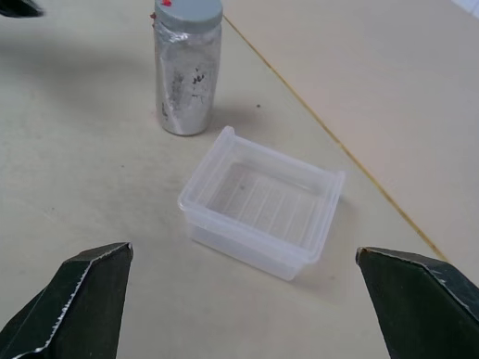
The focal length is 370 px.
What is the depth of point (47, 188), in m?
0.291
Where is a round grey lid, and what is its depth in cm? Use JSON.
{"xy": [185, 16], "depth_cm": 26.3}
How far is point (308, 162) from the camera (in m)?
0.345
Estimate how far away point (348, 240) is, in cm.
29.7
